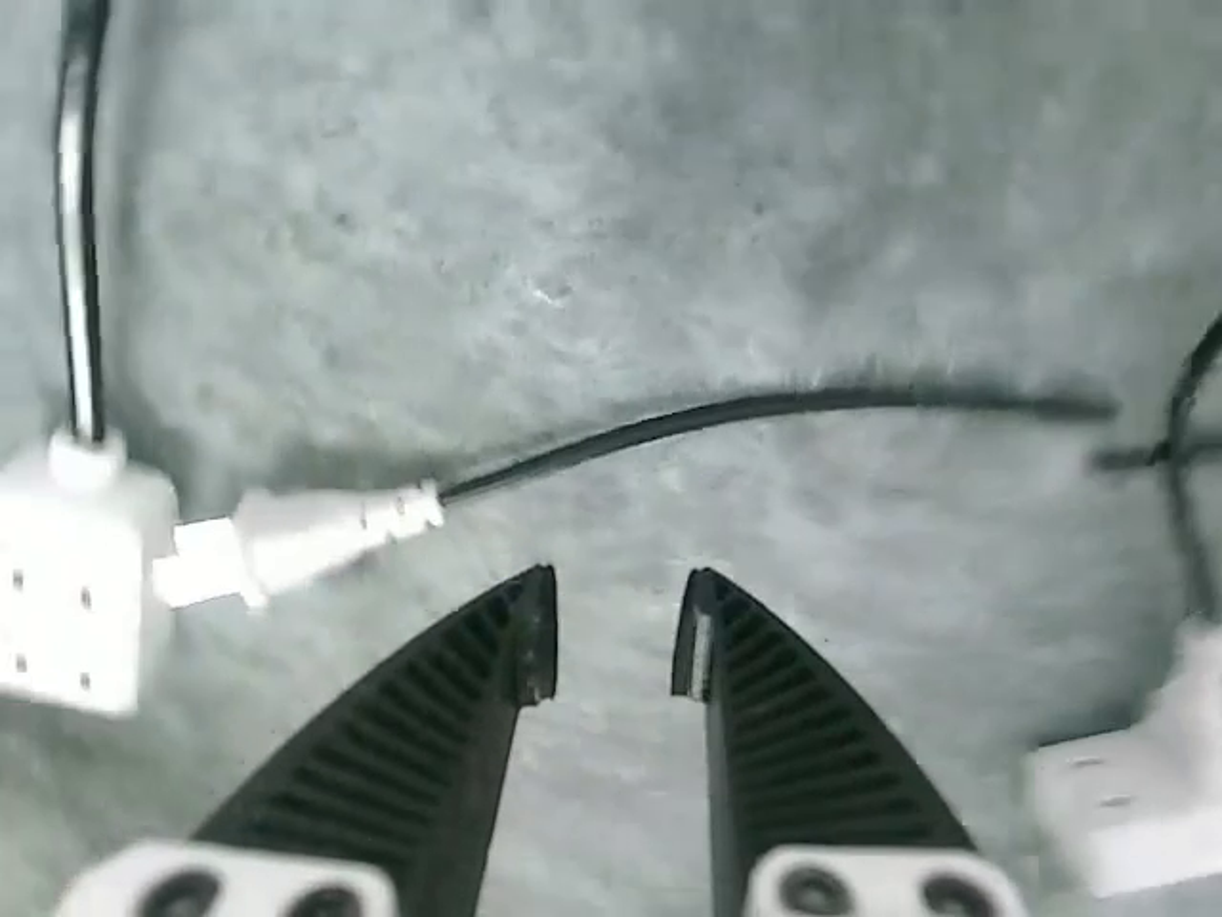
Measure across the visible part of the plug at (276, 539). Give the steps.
Actual span ≈ 5.0 cm
Opposite edges: (157, 595), (386, 489)
Apparent span = √((386 - 157)² + (595 - 489)²) = 252 px
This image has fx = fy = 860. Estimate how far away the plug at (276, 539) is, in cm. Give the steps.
Depth = focal length · actual span / apparent span = 860 · 5.0 / 252 = 17.1 cm
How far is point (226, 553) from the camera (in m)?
0.166
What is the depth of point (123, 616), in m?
0.163
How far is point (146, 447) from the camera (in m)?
0.168
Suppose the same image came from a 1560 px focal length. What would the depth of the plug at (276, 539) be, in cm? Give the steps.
Depth = focal length · actual span / apparent span = 1560 · 5.0 / 252 = 31.0 cm
